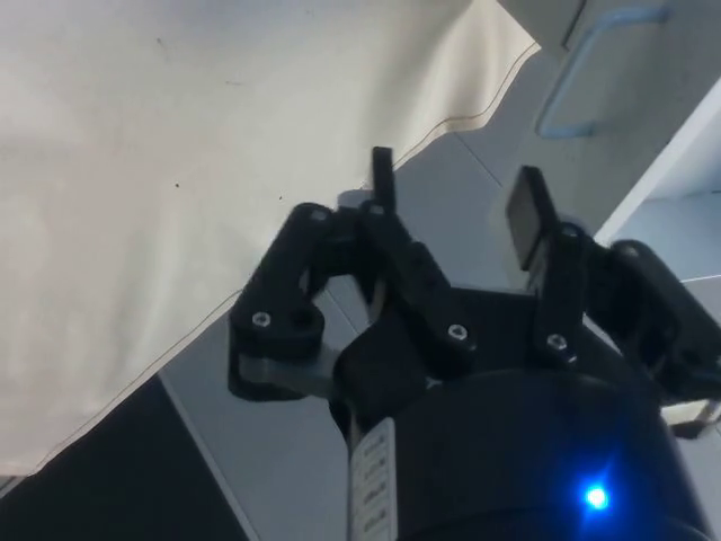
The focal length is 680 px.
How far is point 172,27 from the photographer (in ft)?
1.38

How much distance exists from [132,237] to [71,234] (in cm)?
5.4

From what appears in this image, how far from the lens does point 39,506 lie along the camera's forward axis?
1034mm

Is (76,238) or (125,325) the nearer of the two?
(76,238)

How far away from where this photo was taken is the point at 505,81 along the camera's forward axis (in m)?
0.69

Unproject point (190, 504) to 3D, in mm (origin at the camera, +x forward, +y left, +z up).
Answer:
(1328, 331, -427)

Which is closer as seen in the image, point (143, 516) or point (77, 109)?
point (77, 109)

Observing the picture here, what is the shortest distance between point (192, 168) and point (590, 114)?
0.34 m

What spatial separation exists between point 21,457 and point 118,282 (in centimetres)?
30.8

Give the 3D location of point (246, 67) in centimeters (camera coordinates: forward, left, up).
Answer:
(48.6, 8.2, 15.2)

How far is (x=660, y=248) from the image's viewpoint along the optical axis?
1.405 feet

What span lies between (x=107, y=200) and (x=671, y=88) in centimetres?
40.0

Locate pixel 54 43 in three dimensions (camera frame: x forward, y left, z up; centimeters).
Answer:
(38.3, 17.1, 13.3)

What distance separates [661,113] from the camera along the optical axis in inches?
10.26

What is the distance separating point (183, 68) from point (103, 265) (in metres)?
0.20

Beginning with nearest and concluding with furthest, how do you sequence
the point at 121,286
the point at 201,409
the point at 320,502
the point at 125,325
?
1. the point at 121,286
2. the point at 125,325
3. the point at 320,502
4. the point at 201,409

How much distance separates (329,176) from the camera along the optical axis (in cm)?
66.8

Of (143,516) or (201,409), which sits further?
(201,409)

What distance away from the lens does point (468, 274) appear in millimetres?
1346

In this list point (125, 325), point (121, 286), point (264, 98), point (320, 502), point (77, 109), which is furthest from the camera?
point (320, 502)

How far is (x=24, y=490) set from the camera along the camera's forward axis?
1018 millimetres

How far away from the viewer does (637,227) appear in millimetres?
440

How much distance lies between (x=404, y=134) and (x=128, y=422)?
3.078 feet
